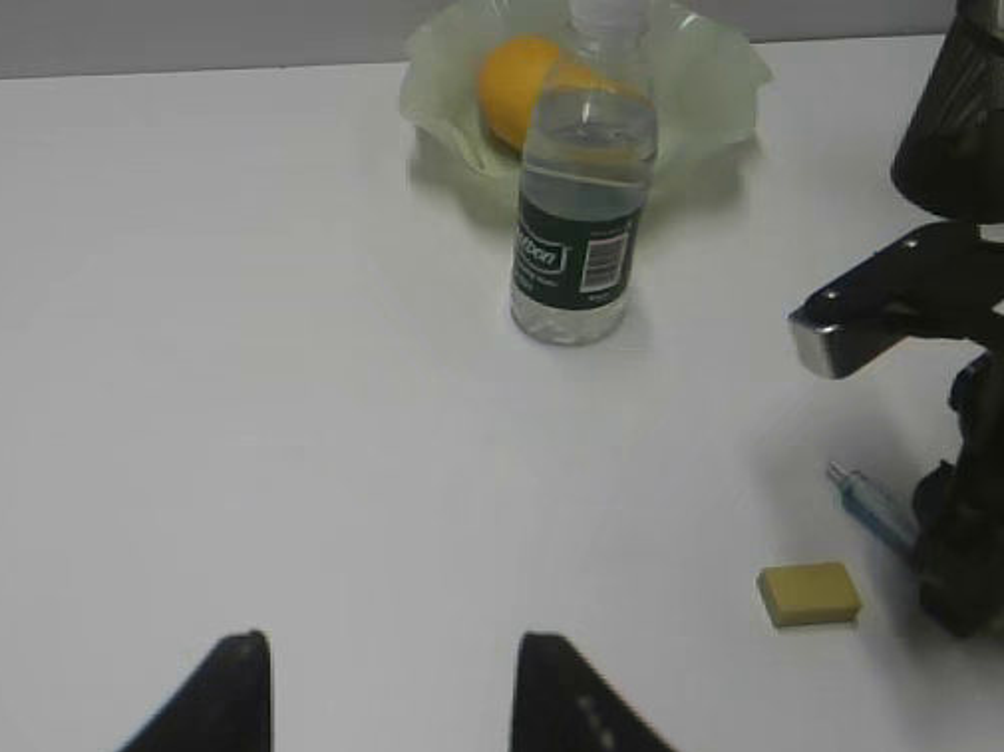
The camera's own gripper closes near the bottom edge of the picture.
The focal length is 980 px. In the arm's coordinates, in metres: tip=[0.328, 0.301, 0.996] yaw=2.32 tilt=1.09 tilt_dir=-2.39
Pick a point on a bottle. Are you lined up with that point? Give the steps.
Bottle: at (585, 189)
Where the gripper would land, going straight down: below the image
Offset right in the image ~ 0.090 m
Offset up in the image ~ 0.315 m
Image right, in the arm's axes = (cos(yaw), sin(yaw)) = (cos(2.32), sin(2.32)) = (-0.681, 0.732)
Image up, in the arm's axes = (-sin(yaw), cos(yaw)) = (-0.732, -0.681)
Move = offset right * image right + offset up * image up = 0.090 * (-0.681, 0.732) + 0.315 * (-0.732, -0.681) = (-0.292, -0.149) m
New position = tip + move = (0.328, 0.301) + (-0.292, -0.149) = (0.036, 0.152) m
Length of the move = sqrt((-0.292)**2 + (-0.149)**2) = 0.328 m
Lined up (within 0.02 m)? 0.328 >= 0.02, so no
